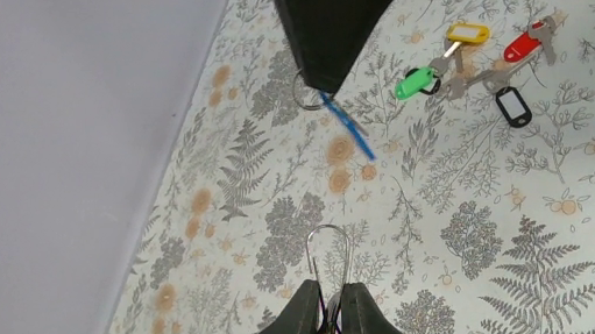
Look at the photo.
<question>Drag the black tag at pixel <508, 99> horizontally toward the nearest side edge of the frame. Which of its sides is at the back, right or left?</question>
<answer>left</answer>
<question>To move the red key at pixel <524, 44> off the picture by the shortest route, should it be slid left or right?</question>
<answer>right</answer>
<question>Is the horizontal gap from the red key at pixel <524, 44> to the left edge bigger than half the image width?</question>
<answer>yes</answer>
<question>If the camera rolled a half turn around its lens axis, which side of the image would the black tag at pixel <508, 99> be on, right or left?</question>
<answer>left</answer>
